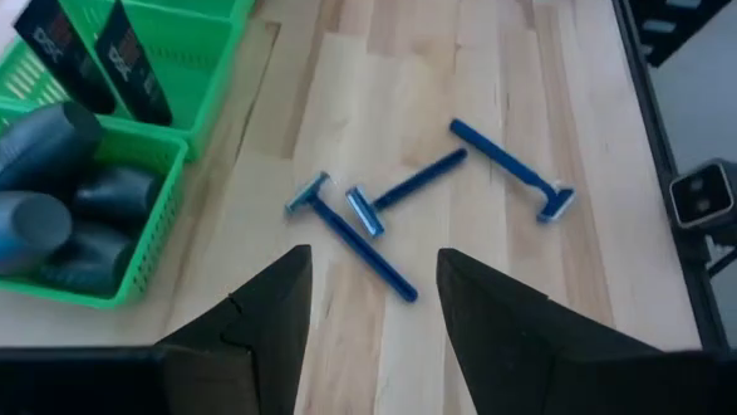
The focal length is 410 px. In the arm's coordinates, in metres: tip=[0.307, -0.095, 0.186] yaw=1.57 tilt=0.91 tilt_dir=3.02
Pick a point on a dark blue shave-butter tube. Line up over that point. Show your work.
Dark blue shave-butter tube: pixel (47, 30)
Spot straight below the gripper: (315, 368)
Offset right in the image ≈ -0.187 m
Offset up in the image ≈ 0.184 m
Image right, in the arm's axes = (cos(yaw), sin(yaw)) = (cos(1.57), sin(1.57)) = (0.001, 1.000)
Image up, in the arm's axes = (-sin(yaw), cos(yaw)) = (-1.000, 0.001)
Move = offset right × image right + offset up × image up = -0.187 × (0.001, 1.000) + 0.184 × (-1.000, 0.001) = (-0.184, -0.187) m
Goal = tip + move = (0.307, -0.095) + (-0.184, -0.187) = (0.123, -0.282) m
Distance to move = √((-0.184)² + (-0.187)²) = 0.262 m
Lined up already (within 0.02 m)? 0.262 ≥ 0.02, so no
